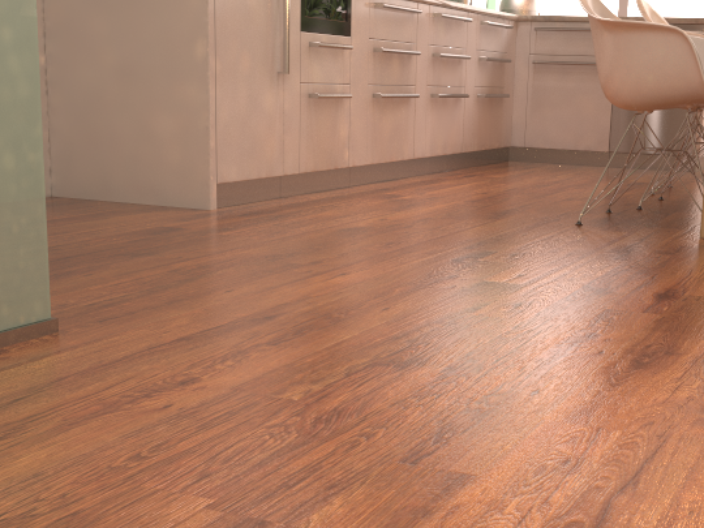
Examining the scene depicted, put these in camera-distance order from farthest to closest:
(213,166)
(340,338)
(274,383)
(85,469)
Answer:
(213,166) → (340,338) → (274,383) → (85,469)

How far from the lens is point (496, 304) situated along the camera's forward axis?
8.59ft

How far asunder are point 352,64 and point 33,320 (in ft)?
10.7

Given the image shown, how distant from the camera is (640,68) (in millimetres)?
3994

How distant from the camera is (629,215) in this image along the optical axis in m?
4.49

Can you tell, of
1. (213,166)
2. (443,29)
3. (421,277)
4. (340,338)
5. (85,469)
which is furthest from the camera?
(443,29)

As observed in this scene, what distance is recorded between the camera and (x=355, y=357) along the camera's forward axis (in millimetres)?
2085

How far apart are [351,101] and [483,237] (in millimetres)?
1712

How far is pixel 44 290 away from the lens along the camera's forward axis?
87.3 inches

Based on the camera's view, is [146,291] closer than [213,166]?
Yes

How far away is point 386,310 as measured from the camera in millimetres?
2517

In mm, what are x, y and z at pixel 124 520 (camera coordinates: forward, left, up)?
(1298, 257, -290)

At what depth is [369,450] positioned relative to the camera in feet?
5.11

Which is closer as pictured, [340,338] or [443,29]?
[340,338]

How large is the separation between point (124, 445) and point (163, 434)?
0.22ft

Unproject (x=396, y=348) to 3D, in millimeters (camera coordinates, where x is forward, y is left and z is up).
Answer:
(2162, -85, -160)

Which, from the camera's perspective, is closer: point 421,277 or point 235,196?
point 421,277

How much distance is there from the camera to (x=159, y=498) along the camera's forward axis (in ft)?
4.49

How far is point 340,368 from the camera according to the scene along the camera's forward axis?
6.59 ft

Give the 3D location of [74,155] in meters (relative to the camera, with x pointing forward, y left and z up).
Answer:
(4.53, 1.05, 0.41)

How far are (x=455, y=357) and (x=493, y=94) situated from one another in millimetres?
4952

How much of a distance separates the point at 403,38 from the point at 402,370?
3949mm

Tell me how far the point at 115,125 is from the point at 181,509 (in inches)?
128
